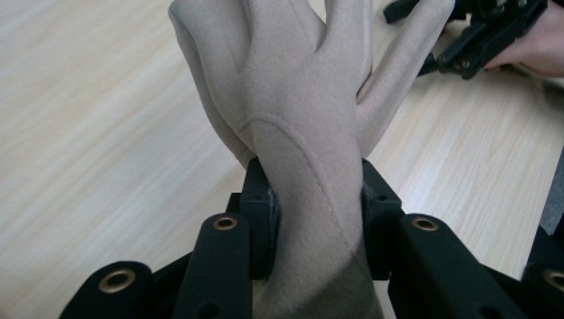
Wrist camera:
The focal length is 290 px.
Which of the point at (12, 176) and the point at (454, 32) is the camera farther from? Reply in plain English. The point at (454, 32) lies farther out.
Camera distance of the point at (139, 269)? Reply in plain English. Roughly 6.3 cm.
Please report the distance between the lens and the point at (325, 302). Reply in plain English. Around 7.5 cm.
what is distance between the point at (325, 302) and the point at (454, 32)
Reply in plain English. That's roughly 37.9 cm.
Let me know whether the point at (286, 282) is farther from the camera than 20 cm. No.
Let me know the depth of the point at (338, 267). Reply in plain English. It's 7.6 cm away.
Where along the depth axis is the point at (552, 129), counting from the camera? Reply in plain English. Maybe 32.0 cm.
